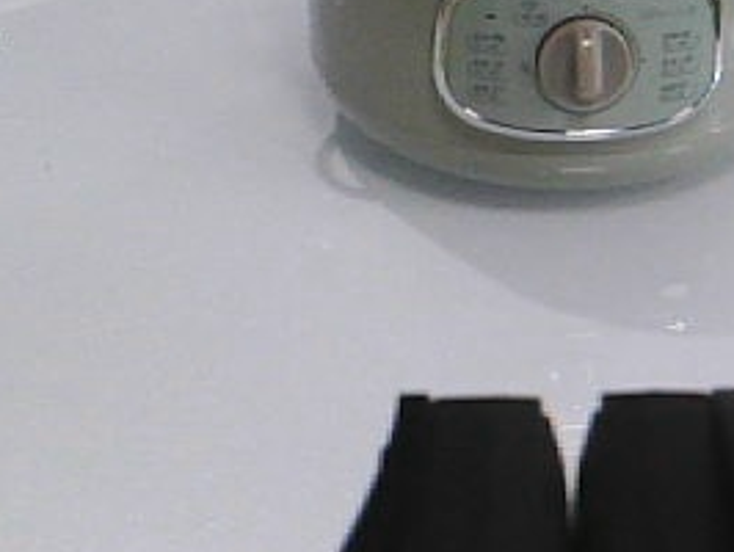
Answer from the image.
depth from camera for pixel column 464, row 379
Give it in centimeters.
52.2
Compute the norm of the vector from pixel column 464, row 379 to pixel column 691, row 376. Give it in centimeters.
8.7
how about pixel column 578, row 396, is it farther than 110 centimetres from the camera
no
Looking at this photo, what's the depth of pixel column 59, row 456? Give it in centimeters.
50.4
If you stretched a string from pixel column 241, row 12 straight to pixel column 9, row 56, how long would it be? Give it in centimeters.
12.4
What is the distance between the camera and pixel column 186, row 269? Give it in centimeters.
58.9
